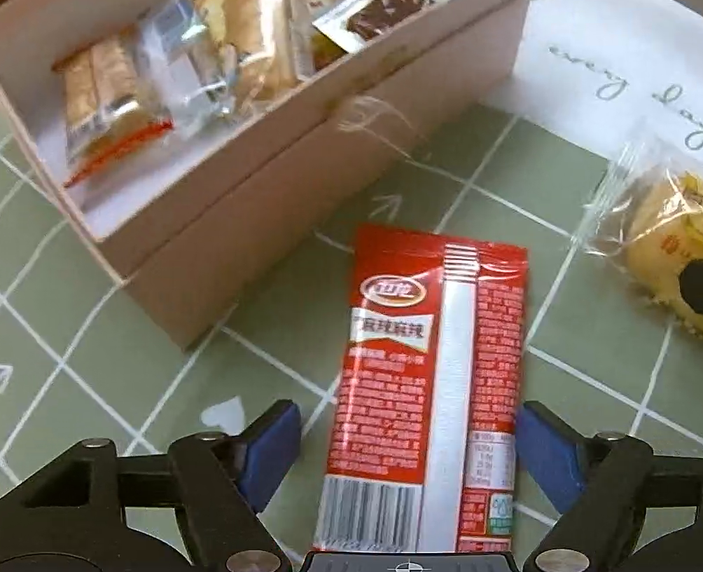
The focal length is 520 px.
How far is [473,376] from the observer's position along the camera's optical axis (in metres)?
0.155

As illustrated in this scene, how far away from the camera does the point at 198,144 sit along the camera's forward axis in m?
0.219

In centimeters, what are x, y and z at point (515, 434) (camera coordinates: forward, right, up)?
(14.5, 4.8, -4.4)

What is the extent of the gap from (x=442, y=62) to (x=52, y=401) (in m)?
0.195

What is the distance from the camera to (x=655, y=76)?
23.2 centimetres

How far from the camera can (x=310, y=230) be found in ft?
0.637

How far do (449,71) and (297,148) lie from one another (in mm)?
75

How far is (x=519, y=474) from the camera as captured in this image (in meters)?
0.152

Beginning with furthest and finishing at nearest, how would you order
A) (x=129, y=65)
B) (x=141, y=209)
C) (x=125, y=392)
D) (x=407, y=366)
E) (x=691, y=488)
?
(x=129, y=65) > (x=125, y=392) > (x=407, y=366) > (x=141, y=209) > (x=691, y=488)

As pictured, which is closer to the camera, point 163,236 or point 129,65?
point 163,236

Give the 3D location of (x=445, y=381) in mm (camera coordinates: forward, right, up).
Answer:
(153, 28, -29)

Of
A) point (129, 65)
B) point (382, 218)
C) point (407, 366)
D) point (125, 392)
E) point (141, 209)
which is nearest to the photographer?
point (141, 209)

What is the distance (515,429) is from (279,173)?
106 millimetres

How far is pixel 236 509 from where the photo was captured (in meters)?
0.075

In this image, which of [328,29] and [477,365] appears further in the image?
[328,29]

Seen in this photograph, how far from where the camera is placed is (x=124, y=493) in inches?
3.30

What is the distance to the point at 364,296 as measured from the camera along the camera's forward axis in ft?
0.560

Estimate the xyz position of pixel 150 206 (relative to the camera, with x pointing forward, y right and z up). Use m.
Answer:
(0.129, -0.053, 0.020)

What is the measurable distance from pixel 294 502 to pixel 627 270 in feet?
0.467

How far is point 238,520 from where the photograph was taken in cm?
7.2

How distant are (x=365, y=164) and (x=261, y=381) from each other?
87 mm
